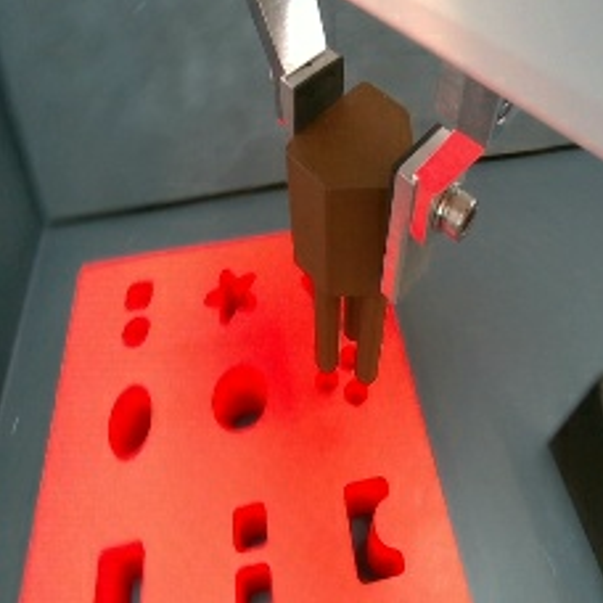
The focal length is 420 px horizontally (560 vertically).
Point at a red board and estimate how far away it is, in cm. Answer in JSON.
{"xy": [186, 540], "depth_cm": 22.6}
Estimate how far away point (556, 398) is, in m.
0.327
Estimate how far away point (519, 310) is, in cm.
36.6
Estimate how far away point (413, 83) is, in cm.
43.0
